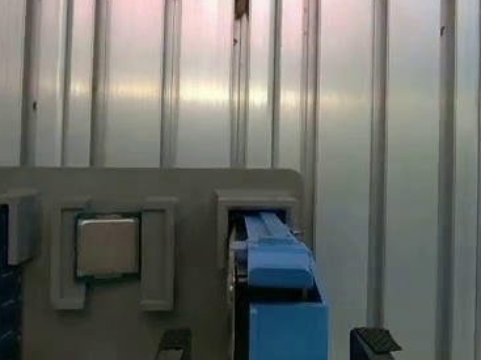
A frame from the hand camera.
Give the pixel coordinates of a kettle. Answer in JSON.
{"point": null}

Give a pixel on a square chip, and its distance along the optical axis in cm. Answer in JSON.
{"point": [108, 246], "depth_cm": 27.6}

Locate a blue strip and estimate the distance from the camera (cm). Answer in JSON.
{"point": [8, 313], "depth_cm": 26.9}

